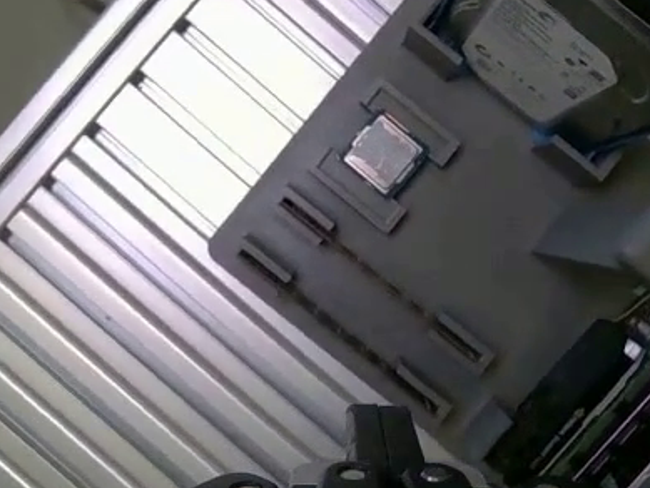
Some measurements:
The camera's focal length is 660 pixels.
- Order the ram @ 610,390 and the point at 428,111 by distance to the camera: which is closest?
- the ram @ 610,390
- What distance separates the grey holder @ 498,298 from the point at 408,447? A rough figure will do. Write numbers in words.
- twenty-five centimetres
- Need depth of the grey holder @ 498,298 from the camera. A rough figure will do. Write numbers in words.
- thirty-seven centimetres
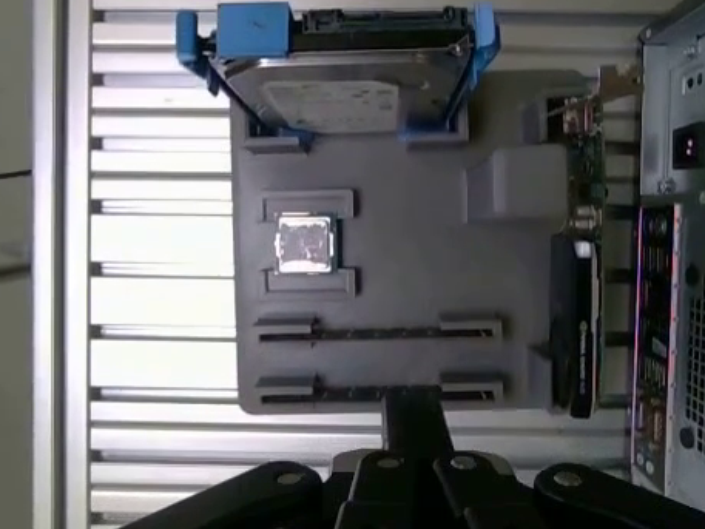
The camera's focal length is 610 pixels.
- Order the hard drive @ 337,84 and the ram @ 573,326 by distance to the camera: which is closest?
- the hard drive
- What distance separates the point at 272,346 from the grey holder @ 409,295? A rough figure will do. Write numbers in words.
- nine centimetres
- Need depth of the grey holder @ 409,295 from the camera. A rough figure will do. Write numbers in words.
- thirty-seven centimetres
